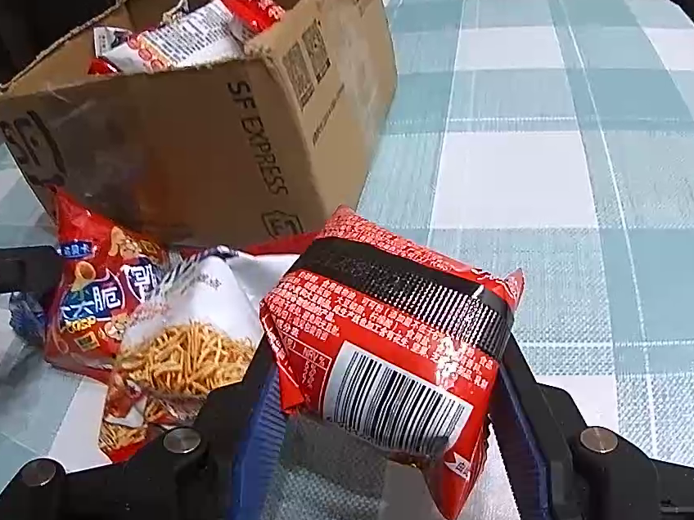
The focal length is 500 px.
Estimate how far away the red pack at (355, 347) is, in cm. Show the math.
True span ≈ 5.1 cm
Opposite edges: (260, 313), (489, 397)
Span in the image = √((489 - 260)² + (397 - 313)²) = 244 px
Distance = focal length · true span / span in the image = 500 · 5.1 / 244 = 10.5 cm
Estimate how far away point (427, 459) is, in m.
0.09
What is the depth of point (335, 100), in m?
0.21
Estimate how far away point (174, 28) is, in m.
0.23
